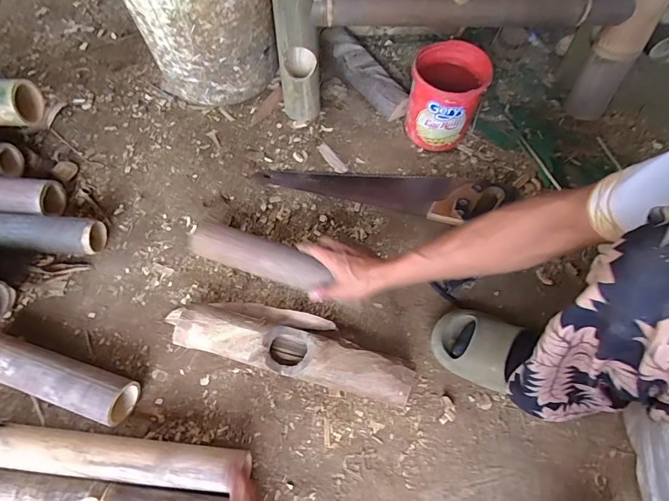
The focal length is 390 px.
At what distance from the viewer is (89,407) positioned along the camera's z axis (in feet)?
1.768

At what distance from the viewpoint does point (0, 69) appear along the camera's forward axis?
91.2 centimetres

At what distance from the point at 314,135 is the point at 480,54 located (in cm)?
35.6

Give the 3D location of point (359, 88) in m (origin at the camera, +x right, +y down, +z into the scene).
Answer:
(0.054, -0.358, 0.863)

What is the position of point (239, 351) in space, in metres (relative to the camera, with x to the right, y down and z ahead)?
(-0.144, 0.154, 0.593)

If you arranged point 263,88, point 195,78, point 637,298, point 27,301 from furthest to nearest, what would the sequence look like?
point 263,88 → point 195,78 → point 27,301 → point 637,298

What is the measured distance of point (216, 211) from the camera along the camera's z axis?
0.751 m

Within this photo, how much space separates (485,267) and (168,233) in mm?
556

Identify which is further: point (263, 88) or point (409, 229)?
point (263, 88)

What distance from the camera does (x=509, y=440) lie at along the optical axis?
0.592 meters

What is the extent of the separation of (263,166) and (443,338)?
48.2 centimetres

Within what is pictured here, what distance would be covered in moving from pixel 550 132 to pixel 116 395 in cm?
94.2

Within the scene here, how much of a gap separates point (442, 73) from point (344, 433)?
2.274 feet

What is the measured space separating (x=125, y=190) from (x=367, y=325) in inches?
21.57

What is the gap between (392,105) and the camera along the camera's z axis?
827 millimetres

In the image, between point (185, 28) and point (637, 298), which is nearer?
point (637, 298)

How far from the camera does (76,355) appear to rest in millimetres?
626

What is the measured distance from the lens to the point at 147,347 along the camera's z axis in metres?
0.637

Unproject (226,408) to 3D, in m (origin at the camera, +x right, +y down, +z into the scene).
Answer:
(-0.166, 0.244, 0.601)

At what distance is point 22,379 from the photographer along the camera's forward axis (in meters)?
0.558

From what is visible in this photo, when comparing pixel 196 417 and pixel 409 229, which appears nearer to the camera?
pixel 196 417

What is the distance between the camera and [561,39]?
945mm

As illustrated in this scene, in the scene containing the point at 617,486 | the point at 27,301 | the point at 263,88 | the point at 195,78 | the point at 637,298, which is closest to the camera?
the point at 637,298
